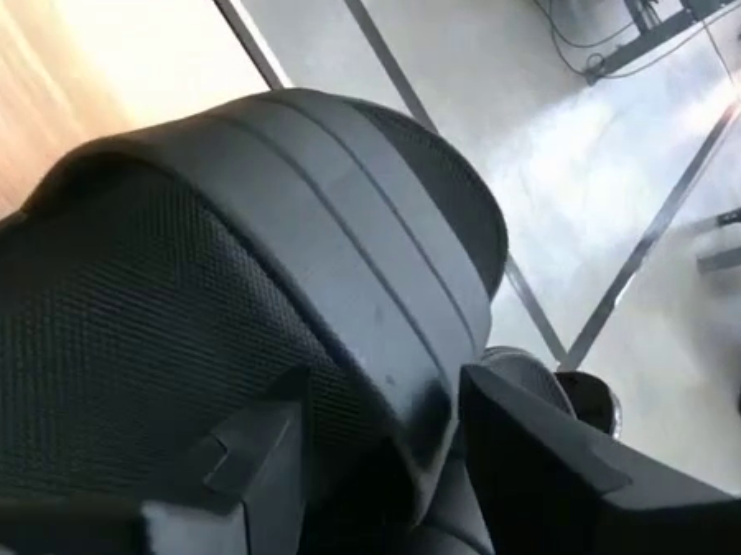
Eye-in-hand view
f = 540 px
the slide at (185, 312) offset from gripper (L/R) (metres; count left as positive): 0.039
